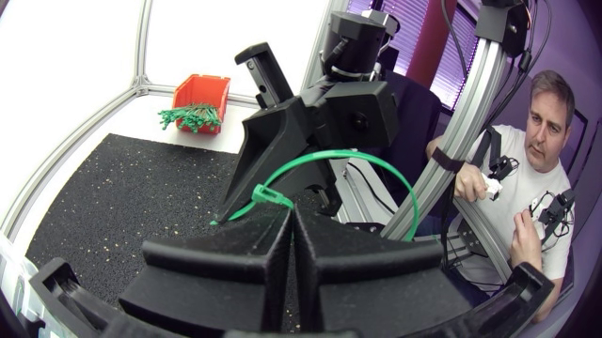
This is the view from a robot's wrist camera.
Depth estimate for the spot at column 452, row 156, please. Answer: 189 millimetres
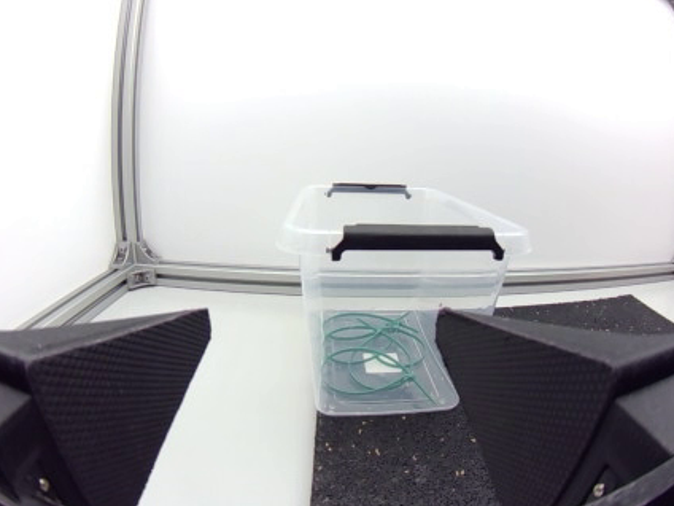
Depth estimate for the spot at column 606, row 204, please. Answer: 617 millimetres
